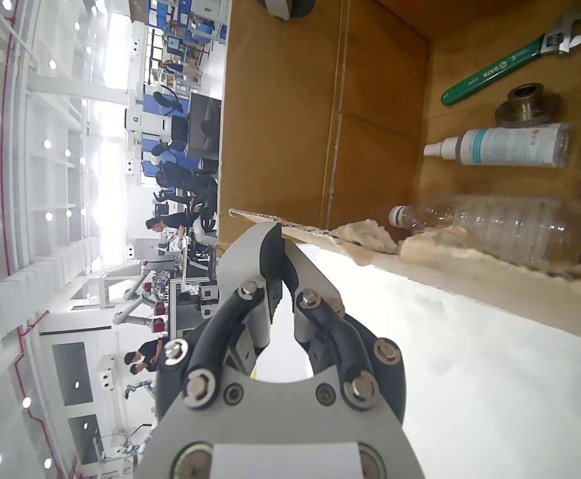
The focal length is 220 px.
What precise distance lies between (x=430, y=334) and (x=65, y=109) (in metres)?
8.518

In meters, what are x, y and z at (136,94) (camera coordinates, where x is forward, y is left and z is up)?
(2.993, 2.133, 2.151)

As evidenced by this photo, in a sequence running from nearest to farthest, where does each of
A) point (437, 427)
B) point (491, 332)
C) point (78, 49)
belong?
1. point (491, 332)
2. point (437, 427)
3. point (78, 49)

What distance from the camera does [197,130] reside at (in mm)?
3129

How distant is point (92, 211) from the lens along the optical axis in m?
6.592

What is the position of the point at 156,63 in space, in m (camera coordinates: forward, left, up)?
(5.748, 3.582, 5.020)

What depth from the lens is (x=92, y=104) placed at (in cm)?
572.9

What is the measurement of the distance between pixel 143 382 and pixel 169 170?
15.329ft

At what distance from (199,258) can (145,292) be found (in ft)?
3.627

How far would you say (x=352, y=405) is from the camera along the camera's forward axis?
5.8 cm

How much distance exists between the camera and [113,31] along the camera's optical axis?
17.021ft

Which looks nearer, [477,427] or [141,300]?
[477,427]

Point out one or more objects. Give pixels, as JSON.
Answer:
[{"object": "white spray bottle", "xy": [508, 147]}, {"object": "clear plastic bottle", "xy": [494, 227]}, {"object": "green-handled wrench", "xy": [492, 68]}]

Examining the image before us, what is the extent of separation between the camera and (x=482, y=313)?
246 mm

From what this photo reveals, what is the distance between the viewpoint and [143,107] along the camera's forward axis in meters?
3.057

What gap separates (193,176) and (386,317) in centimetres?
290.8

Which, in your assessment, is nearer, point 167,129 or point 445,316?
point 445,316

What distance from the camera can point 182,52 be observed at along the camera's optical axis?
5.439m
